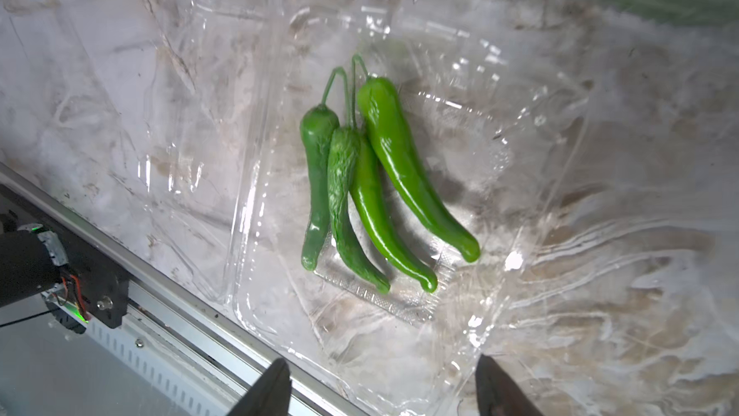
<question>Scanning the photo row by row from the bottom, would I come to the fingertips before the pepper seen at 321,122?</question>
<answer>yes</answer>
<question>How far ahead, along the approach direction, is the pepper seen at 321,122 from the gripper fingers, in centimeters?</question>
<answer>8.2</answer>
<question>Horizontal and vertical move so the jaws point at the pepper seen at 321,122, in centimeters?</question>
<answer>left by 3.3; up by 6.3</answer>
